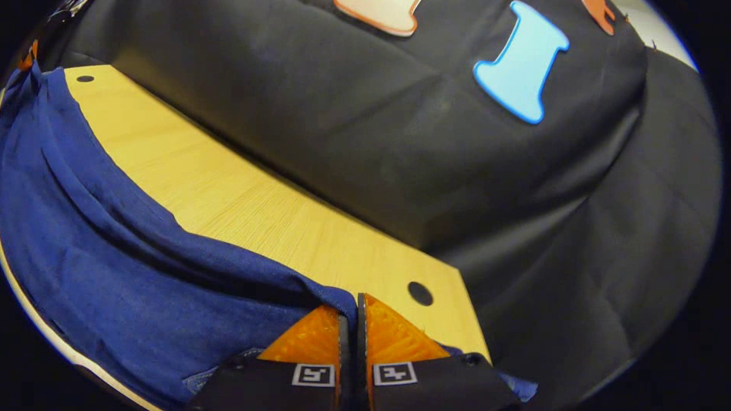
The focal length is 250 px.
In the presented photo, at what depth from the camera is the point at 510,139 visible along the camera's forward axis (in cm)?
38.6

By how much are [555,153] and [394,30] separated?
0.432 m

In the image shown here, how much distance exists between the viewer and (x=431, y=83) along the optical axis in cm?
33.1

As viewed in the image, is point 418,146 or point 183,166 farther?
point 418,146

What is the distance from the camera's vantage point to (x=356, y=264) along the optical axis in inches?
14.41

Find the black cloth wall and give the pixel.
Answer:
(363, 116)

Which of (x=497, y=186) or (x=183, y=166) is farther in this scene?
(x=497, y=186)

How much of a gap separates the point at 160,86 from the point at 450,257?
2.678 ft

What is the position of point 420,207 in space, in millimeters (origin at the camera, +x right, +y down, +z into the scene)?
(107, 6, 470)

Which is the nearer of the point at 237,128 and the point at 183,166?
the point at 183,166

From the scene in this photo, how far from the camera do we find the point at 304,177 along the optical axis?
432mm

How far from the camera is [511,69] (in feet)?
1.008

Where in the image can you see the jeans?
[108, 247]

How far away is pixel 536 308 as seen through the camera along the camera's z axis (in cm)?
52.5

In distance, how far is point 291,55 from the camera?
11.95 inches

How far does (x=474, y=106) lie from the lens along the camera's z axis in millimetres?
351

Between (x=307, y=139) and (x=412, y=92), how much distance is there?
193 mm

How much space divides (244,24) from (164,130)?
0.858ft

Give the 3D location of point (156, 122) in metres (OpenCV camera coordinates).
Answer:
(-0.401, -0.169, 0.316)
